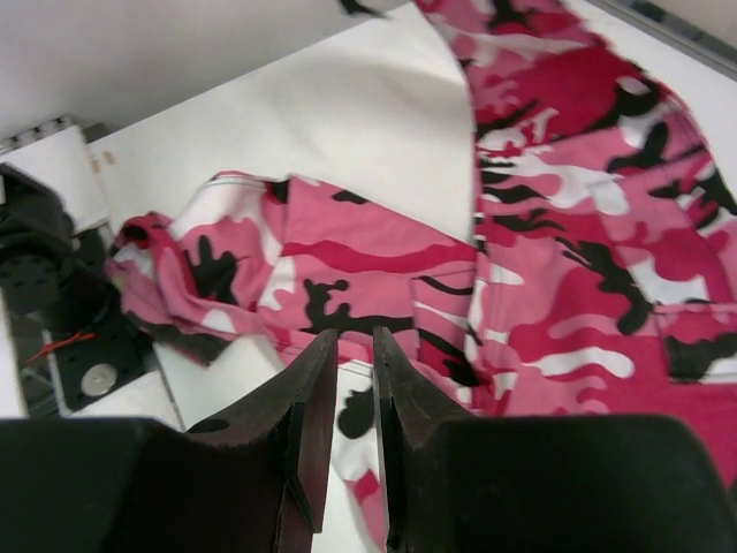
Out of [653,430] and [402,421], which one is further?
[402,421]

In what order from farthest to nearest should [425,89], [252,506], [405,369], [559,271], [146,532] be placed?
[425,89] → [559,271] → [405,369] → [252,506] → [146,532]

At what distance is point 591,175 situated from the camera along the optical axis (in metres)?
0.468

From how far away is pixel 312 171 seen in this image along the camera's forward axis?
1.677 feet

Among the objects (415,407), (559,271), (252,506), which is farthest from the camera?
(559,271)

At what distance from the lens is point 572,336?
1.190 feet

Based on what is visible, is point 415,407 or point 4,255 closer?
point 415,407

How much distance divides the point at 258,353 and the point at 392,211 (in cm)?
18.6

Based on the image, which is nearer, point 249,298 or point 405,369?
point 405,369

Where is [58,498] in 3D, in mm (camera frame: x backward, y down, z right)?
(-31, 15, -21)

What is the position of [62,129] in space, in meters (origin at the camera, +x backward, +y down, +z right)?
(-0.603, -0.202, -0.413)

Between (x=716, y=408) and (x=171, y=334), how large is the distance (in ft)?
1.455

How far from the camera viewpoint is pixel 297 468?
2.79 inches

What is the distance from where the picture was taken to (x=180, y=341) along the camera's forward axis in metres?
0.401

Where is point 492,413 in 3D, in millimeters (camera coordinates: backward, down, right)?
(-336, 99, 90)

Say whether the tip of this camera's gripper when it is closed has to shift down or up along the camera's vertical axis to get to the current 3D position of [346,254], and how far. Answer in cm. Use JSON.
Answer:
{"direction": "up", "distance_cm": 4.4}

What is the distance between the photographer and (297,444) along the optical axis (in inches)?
2.81

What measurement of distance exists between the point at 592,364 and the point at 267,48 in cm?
62.2

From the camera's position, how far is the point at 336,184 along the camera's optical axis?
19.53 inches

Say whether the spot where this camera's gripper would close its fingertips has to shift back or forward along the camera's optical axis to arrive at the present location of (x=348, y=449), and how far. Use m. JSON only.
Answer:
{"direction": "forward", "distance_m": 0.189}

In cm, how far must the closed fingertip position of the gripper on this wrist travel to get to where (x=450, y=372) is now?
23.5

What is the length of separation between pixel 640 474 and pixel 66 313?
45.6 centimetres

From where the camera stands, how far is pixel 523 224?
0.437m

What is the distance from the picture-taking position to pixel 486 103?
0.532 meters

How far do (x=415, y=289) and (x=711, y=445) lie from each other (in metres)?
0.248

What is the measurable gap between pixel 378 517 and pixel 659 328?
0.854 feet

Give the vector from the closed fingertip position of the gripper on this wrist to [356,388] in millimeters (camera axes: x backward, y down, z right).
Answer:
(-196, 63, -6)
